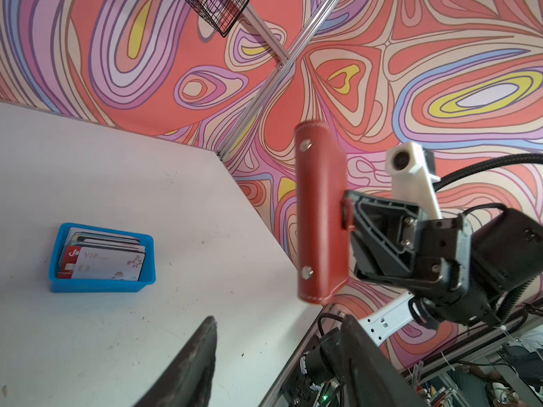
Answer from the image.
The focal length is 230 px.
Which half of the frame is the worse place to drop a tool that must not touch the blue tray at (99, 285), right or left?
left
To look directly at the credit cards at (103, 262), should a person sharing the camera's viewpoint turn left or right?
left
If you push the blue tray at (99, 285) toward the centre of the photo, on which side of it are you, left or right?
left
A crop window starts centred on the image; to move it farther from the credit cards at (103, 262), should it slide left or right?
right
